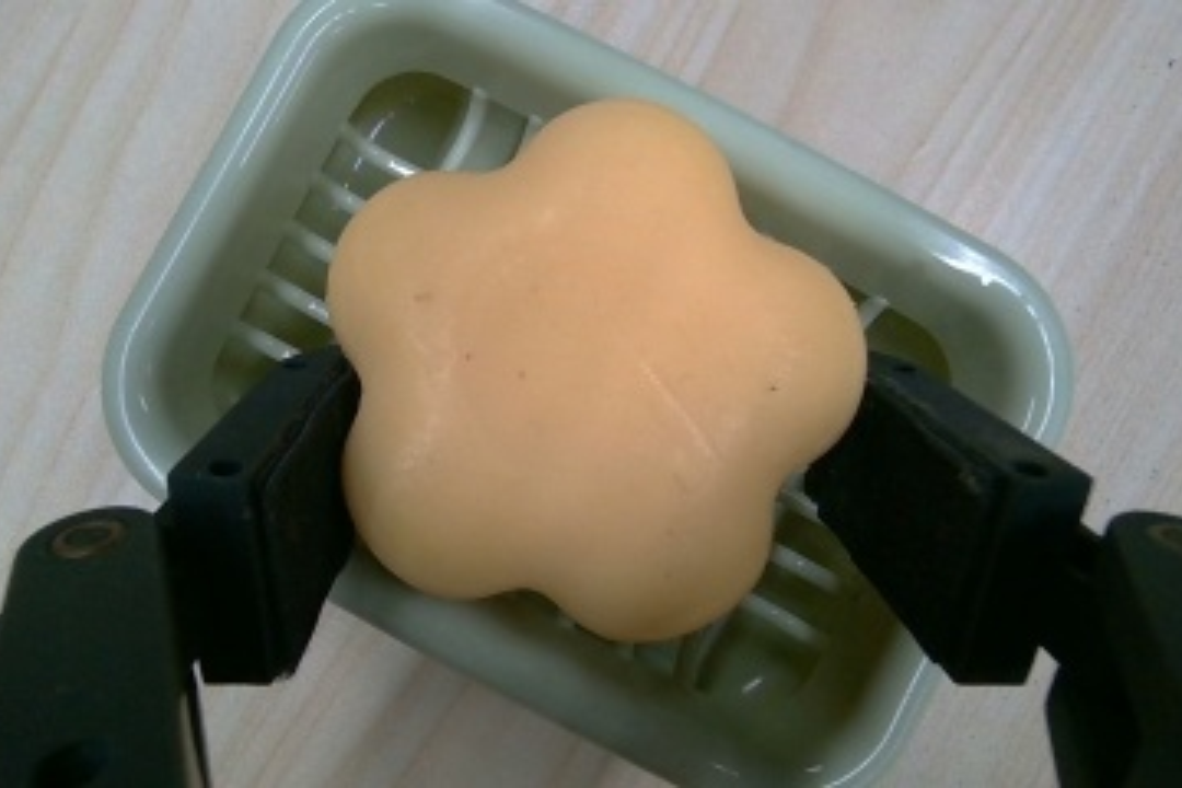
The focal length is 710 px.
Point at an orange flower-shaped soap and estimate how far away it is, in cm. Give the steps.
Pixel: (605, 349)
Opposite edges: (346, 490), (839, 283)
Apparent span = sqrt((839 - 346)^2 + (490 - 283)^2) = 535 px
Real span ≈ 6.0 cm
Distance = focal length * real span / apparent span = 710 * 6.0 / 535 = 8.0 cm
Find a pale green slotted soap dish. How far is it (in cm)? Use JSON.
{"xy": [405, 87], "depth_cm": 11.6}
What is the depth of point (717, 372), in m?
0.074
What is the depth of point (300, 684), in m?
0.127
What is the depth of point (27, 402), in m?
0.131
